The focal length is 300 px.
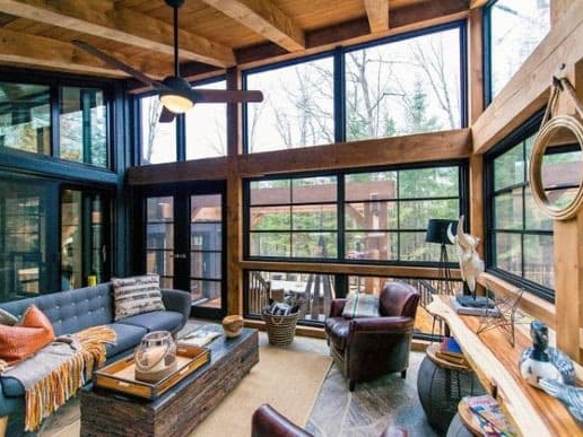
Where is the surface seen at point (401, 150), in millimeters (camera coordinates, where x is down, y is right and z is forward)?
(-779, 1271, 3383)

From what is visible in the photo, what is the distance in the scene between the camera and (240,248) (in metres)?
4.31

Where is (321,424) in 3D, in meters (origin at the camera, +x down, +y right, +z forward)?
(1.51, 0.22, 2.18)

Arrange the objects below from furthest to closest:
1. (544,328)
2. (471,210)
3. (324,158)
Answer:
(324,158)
(471,210)
(544,328)

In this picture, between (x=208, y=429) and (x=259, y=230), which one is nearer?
(x=208, y=429)

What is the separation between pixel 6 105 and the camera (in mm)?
3870

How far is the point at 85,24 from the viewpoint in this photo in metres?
2.86

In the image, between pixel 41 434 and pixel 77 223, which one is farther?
pixel 77 223

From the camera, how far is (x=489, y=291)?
272 cm

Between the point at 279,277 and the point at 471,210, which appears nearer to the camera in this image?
the point at 471,210

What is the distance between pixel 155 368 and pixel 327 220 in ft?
8.57

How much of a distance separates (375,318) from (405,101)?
2.58m

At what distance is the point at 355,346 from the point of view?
257 cm

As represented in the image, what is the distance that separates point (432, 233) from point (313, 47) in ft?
9.11

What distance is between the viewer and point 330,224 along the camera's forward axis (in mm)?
3927

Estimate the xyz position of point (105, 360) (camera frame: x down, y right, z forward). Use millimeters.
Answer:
(1218, -1584, 2601)

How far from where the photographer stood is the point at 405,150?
3368 millimetres

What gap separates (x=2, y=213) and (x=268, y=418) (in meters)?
4.47

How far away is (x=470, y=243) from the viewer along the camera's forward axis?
7.10 feet

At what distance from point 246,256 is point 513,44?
12.4ft

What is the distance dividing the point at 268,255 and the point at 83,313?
218 cm

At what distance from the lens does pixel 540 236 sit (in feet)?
6.57

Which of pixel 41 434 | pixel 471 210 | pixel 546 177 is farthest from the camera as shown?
pixel 471 210
